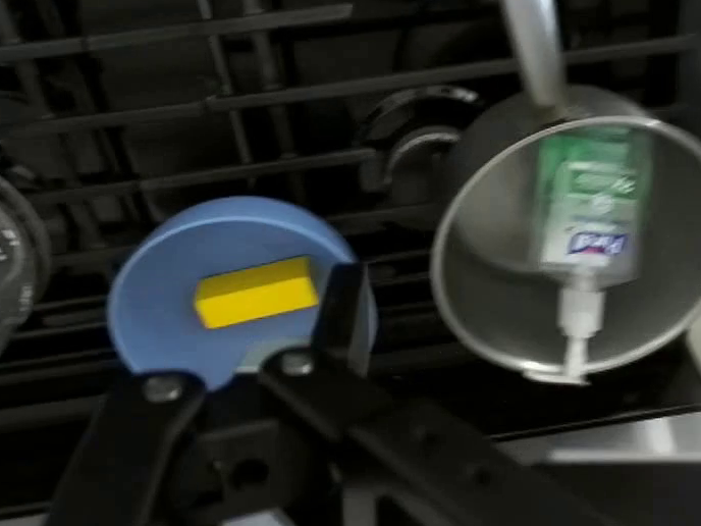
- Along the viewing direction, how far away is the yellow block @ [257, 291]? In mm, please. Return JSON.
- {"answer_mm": 529}
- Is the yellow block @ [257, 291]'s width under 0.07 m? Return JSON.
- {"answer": true}
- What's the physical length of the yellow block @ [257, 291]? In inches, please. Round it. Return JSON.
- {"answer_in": 3}
